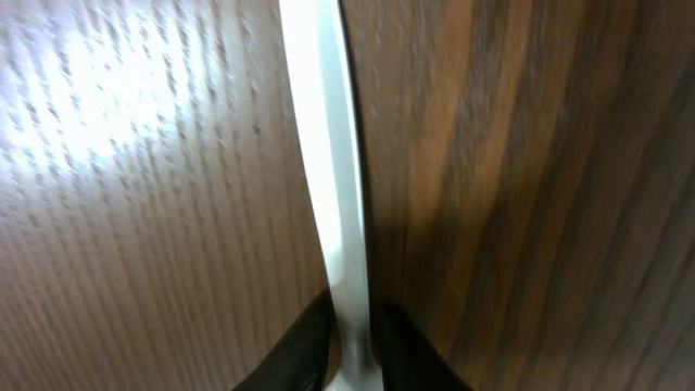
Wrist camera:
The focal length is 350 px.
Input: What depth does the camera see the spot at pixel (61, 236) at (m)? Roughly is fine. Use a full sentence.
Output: The camera sees the spot at pixel (61, 236) at a depth of 0.09 m.
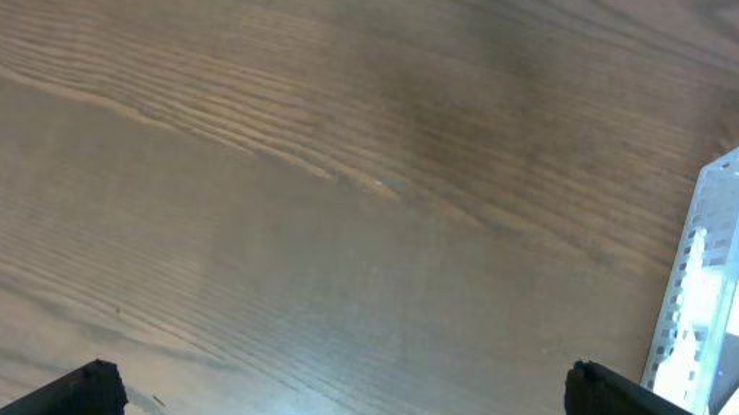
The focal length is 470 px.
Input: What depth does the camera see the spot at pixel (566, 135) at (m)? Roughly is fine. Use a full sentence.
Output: The camera sees the spot at pixel (566, 135) at a depth of 0.42 m.
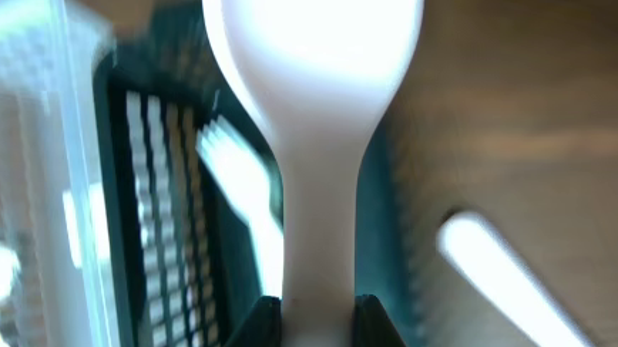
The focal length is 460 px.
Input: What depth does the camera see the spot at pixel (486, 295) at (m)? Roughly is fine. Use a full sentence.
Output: The camera sees the spot at pixel (486, 295) at a depth of 0.24 m.
